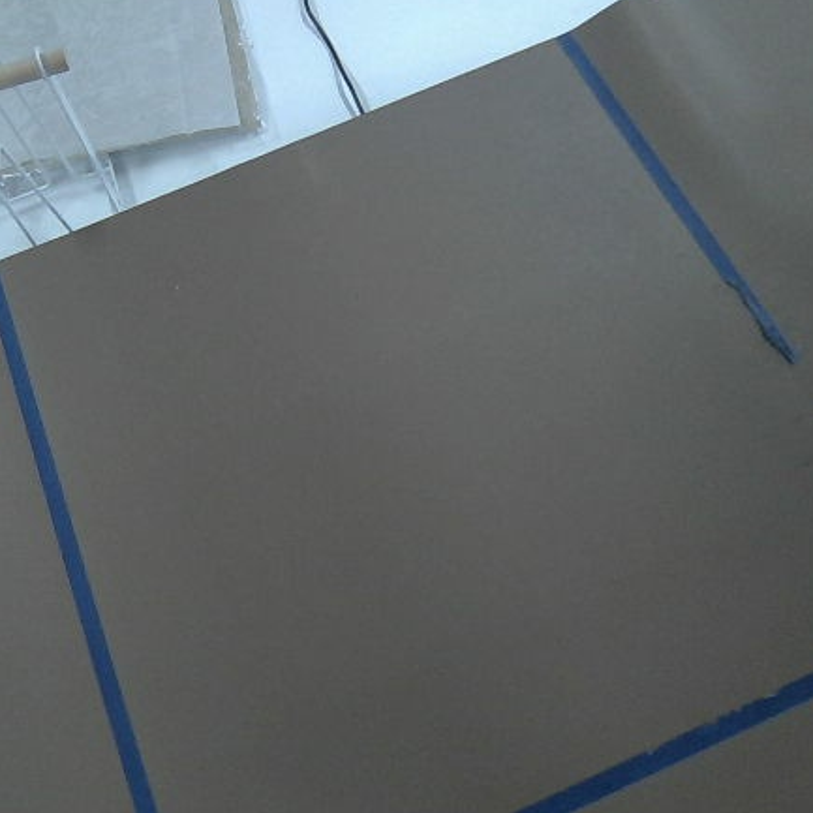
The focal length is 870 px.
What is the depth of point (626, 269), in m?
0.51
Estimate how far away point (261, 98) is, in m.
0.71
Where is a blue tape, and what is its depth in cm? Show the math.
Pixel: (575, 53)
Edges: (562, 36), (793, 363)
Size in pixels = sqrt((793 - 562)^2 + (363 - 36)^2) = 400 px
Actual size ≈ 25.5 cm
Distance = focal length * actual size / size in pixels = 870 * 25.5 / 400 = 55.5 cm
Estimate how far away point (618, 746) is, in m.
0.42
